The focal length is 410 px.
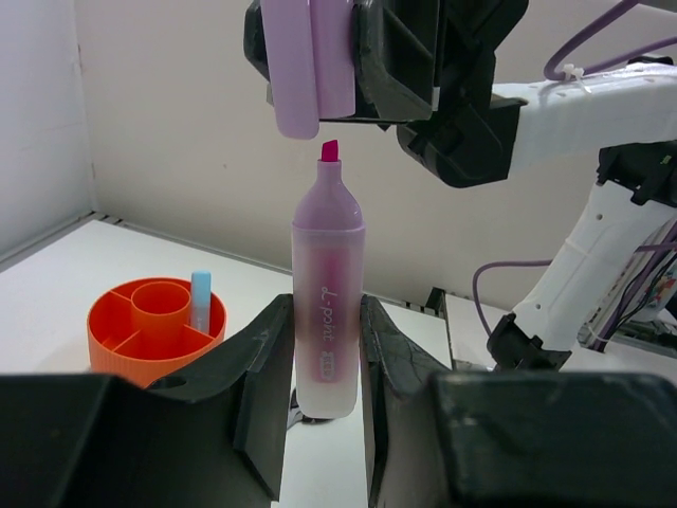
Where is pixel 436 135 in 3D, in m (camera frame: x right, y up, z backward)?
(0.063, 0.081, -0.272)

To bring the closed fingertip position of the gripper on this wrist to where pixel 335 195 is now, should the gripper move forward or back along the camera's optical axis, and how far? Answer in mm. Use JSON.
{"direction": "back", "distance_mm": 26}

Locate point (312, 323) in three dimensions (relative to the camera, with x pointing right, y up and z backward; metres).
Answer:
(-0.010, -0.022, -0.139)

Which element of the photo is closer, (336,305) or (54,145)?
(336,305)

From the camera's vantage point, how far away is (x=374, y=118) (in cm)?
18.6

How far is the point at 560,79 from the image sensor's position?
31.2 cm

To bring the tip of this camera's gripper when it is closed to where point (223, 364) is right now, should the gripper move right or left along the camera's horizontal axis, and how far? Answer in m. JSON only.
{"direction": "left", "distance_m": 0.019}

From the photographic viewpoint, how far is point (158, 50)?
70.0cm

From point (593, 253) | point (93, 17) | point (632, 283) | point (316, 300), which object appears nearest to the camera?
point (316, 300)

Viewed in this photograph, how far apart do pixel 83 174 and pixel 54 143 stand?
0.10 metres

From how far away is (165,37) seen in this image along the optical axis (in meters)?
0.69

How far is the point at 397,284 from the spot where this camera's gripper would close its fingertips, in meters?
0.72

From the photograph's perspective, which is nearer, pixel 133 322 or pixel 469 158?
pixel 469 158

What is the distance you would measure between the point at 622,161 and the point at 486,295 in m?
0.48

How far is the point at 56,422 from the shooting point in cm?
3.2

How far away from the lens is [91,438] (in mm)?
36

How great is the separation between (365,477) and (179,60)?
2.314 feet

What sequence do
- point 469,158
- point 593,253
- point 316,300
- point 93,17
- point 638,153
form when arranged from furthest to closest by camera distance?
1. point 93,17
2. point 593,253
3. point 638,153
4. point 469,158
5. point 316,300

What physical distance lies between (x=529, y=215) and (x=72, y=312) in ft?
2.49

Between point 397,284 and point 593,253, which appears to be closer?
point 593,253

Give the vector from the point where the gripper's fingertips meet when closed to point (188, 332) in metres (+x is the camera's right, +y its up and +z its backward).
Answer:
(-0.167, -0.067, -0.317)

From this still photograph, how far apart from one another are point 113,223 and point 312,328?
2.680 ft

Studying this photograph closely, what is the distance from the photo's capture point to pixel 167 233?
86.8 centimetres

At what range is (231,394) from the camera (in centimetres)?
6.9

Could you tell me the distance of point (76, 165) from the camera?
0.78 metres

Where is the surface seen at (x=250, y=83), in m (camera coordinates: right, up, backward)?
(-0.158, 0.303, -0.709)

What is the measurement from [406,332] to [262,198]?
373 mm
